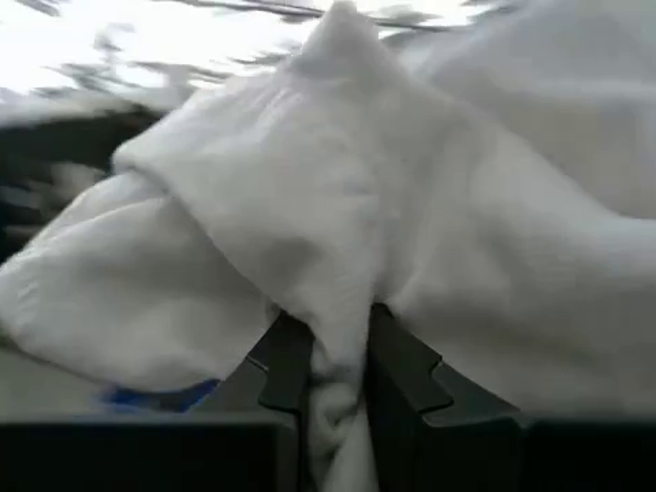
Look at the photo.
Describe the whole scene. A black two-jawed gripper pinches a white piece of cloth, which bunches up between the jaws and spreads out in folds across most of the view. The background is blurry, with a bright area along the top, a dark area on the left and a bit of blue near the lower left.
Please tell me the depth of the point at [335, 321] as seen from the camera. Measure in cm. About 8.5 centimeters
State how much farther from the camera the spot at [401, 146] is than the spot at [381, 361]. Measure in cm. About 4.5 centimeters
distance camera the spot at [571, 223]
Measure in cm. About 11.5 centimeters
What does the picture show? A black gripper holding a crumpled white cloth in front of a blurry background.
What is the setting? Unclear; the background is blurred
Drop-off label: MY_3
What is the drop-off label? The drop-off label is MY_3.
